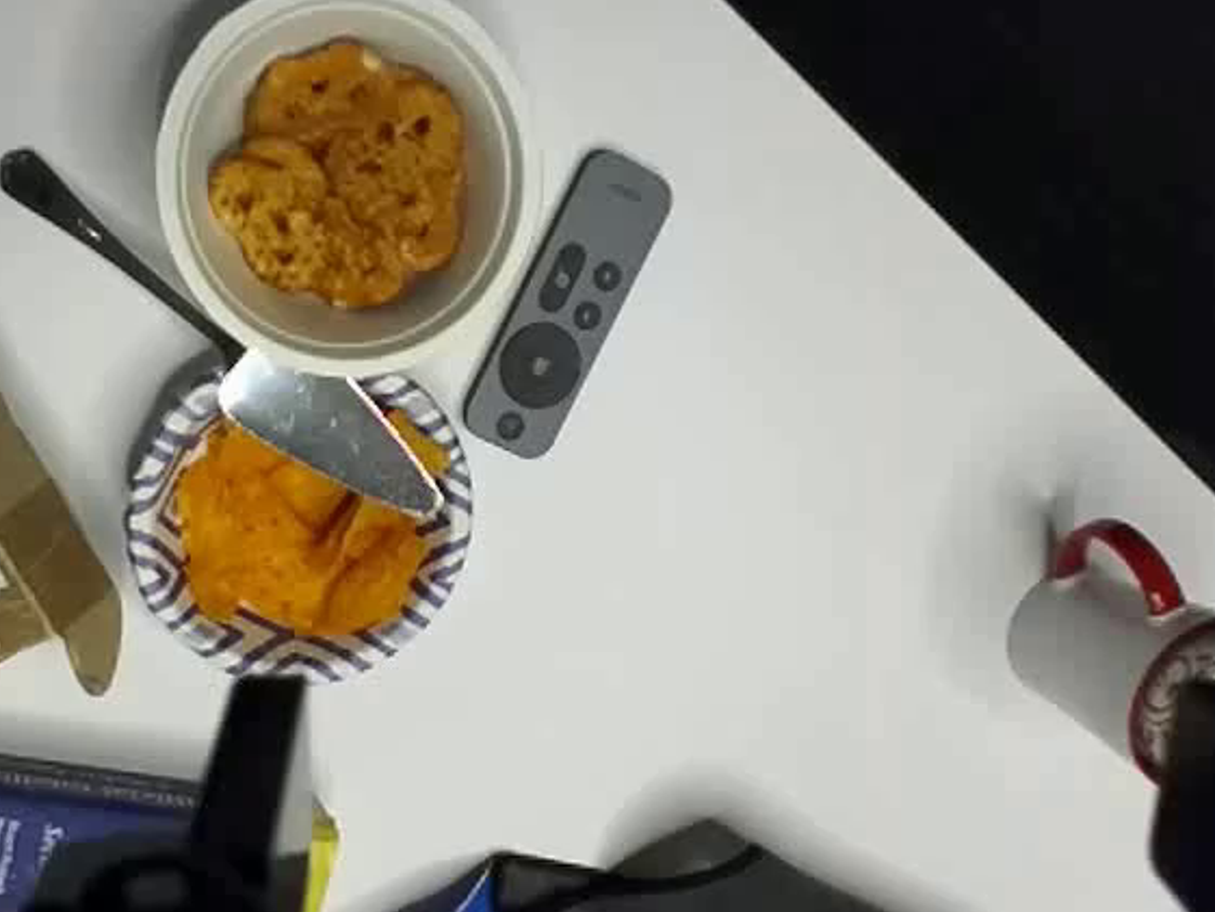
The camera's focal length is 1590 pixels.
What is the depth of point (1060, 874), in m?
0.894
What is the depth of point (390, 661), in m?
0.750
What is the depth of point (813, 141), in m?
0.727
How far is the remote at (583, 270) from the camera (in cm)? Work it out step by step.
Actual size: about 13.9 cm
Opposite edges: (495, 444), (638, 164)
Apparent size = sqrt((638 - 495)^2 + (444 - 164)^2) = 314 px
Distance from the camera = focal length * actual size / apparent size = 1590 * 13.9 / 314 = 70.4 cm
